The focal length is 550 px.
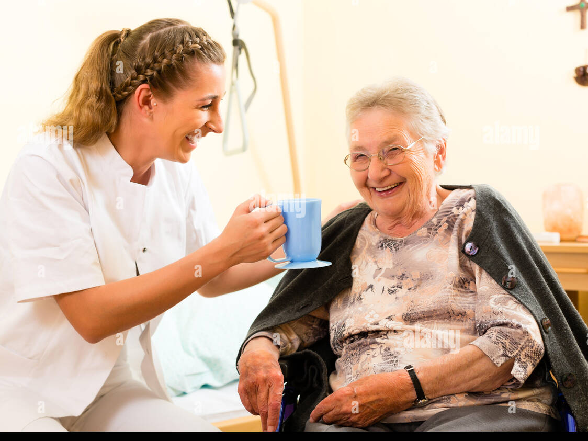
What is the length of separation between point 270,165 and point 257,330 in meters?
1.57

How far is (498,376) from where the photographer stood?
1076mm

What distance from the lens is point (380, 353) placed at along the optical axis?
118 centimetres

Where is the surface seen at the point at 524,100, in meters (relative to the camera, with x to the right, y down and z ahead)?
(1.02, -0.53, 2.50)

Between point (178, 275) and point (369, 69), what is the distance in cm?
209

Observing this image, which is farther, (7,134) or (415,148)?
(7,134)

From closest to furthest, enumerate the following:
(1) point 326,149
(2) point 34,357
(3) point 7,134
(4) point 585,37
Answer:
(2) point 34,357, (3) point 7,134, (4) point 585,37, (1) point 326,149

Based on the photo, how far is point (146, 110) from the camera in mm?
1182

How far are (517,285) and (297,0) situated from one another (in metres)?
2.25

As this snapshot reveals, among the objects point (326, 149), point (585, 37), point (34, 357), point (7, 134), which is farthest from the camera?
point (326, 149)

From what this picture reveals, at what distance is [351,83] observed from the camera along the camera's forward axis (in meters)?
2.88

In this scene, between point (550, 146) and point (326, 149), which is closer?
point (550, 146)

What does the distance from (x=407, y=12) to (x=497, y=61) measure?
50cm

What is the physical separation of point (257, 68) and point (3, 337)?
191 centimetres

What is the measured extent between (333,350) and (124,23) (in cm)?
155

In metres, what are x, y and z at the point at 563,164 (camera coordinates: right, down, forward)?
(1.16, -0.24, 2.43)

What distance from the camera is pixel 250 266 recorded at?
4.53ft

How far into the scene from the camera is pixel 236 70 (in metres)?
2.23

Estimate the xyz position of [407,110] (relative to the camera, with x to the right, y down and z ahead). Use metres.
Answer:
(0.25, -0.25, 1.25)

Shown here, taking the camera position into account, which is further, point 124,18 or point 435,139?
point 124,18

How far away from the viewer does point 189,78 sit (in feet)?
3.82

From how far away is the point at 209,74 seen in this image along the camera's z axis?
1.19 m

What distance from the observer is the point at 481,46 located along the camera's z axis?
257 centimetres
